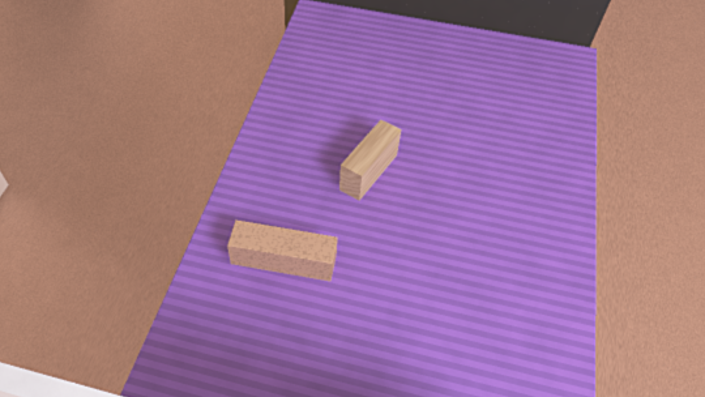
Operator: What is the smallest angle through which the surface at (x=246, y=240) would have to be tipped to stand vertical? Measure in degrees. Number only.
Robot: 88
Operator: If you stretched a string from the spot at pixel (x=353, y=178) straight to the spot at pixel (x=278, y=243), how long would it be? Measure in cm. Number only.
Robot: 16.5
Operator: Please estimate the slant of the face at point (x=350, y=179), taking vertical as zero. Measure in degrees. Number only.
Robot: 1
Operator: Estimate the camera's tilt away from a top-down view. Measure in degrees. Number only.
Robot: 37
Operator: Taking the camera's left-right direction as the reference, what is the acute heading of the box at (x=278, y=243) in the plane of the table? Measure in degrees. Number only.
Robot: 9
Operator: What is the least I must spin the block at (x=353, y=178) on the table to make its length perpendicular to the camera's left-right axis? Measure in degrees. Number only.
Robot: 29
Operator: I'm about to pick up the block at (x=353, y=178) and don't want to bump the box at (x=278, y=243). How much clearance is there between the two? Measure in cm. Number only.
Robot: 10.9
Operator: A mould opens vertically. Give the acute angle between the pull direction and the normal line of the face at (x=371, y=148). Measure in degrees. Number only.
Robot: 0
